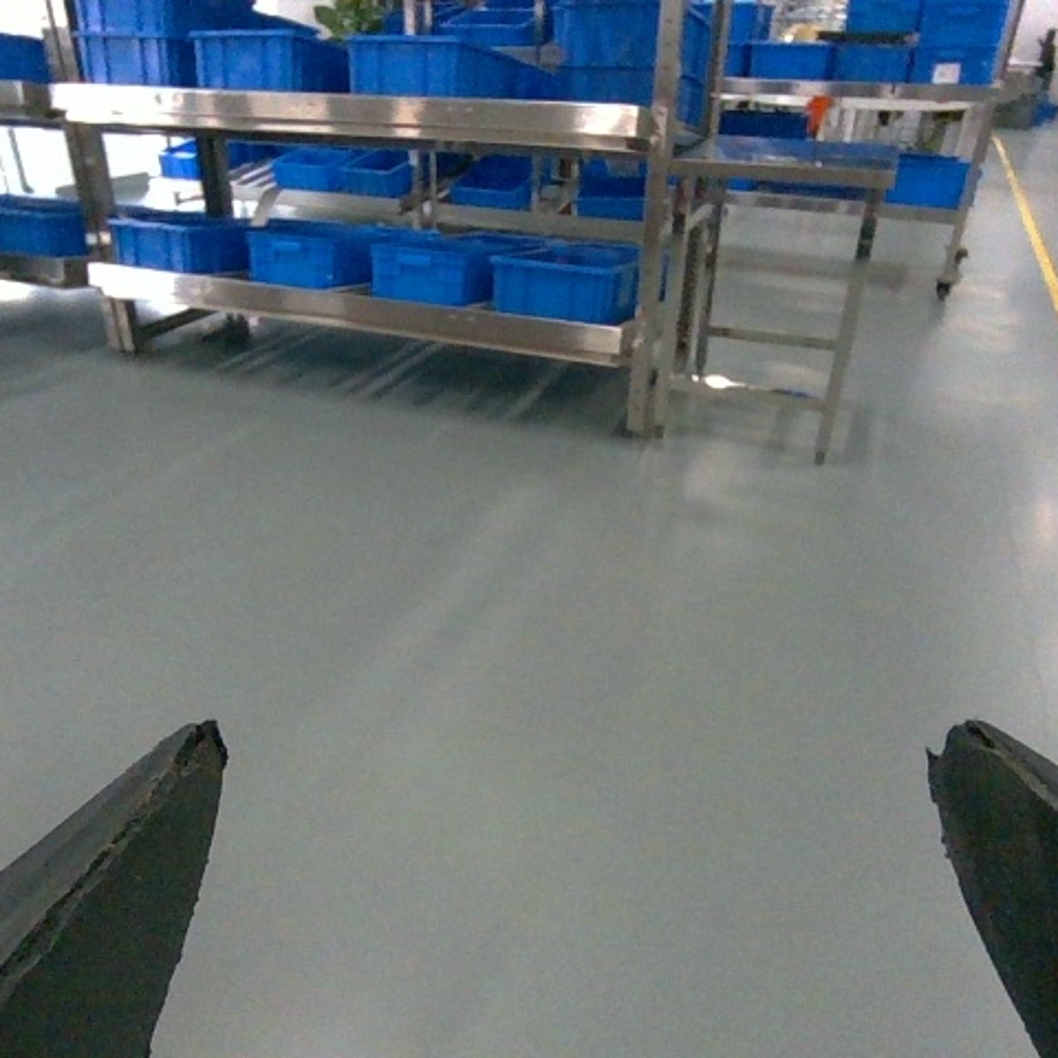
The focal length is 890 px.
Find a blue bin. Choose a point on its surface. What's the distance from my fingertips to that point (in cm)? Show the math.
Where the fingertips would meet: at (571, 749), depth ≈ 10.1 cm
Blue bin: at (583, 285), depth ≈ 235.3 cm
Forward = object depth - fingertip depth = 235.3 - 10.1 = 225.2 cm
Right of the fingertips ≈ 23.1 cm
Down from the fingertips ≈ -72.4 cm
Total distance = √(forward² + right² + down²) = √(225.2² + 23.1² + (-72.4)²) = 237.7 cm
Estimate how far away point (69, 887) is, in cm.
7.2
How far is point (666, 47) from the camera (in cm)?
209.0
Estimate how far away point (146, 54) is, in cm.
261.2
